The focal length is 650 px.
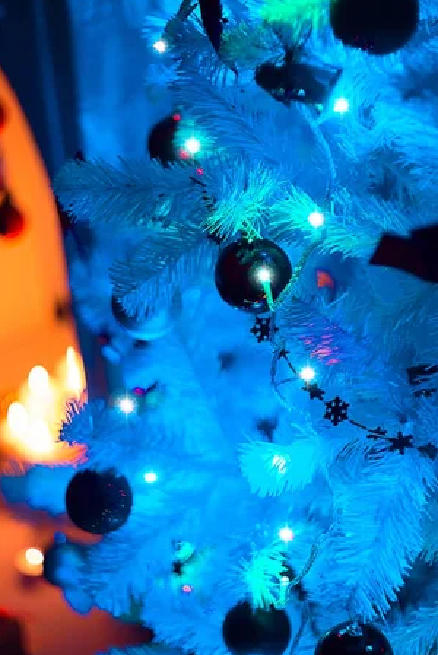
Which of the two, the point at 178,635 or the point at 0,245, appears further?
the point at 0,245

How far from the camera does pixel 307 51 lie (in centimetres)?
81

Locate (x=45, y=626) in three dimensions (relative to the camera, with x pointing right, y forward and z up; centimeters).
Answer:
(-44, 162, -76)

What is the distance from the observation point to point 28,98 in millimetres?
1508

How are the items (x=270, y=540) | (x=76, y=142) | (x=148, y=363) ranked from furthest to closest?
(x=76, y=142)
(x=148, y=363)
(x=270, y=540)

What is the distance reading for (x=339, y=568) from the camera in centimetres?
83

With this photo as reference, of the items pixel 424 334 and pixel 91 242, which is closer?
pixel 424 334

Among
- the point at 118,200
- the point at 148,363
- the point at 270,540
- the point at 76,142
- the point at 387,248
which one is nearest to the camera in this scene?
the point at 387,248

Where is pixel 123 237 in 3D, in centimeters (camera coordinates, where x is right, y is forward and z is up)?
(-19, 128, 18)

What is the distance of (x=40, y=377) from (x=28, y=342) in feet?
0.36

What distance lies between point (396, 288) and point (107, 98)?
0.96 meters

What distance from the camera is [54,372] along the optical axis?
162cm

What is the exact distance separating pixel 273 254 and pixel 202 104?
0.18 meters

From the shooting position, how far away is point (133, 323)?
102 centimetres

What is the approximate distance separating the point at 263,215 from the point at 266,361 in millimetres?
394

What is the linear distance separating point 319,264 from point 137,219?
1.15ft

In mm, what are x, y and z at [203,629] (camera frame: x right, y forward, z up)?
(-25, 1030, -484)

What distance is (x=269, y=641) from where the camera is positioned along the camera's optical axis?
81 cm

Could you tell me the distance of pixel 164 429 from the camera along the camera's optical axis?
1.03 meters

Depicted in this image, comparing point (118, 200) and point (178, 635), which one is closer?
point (118, 200)

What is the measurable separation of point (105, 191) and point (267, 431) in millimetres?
510

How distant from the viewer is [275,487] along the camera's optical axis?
86cm

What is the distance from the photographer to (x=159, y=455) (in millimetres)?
1013
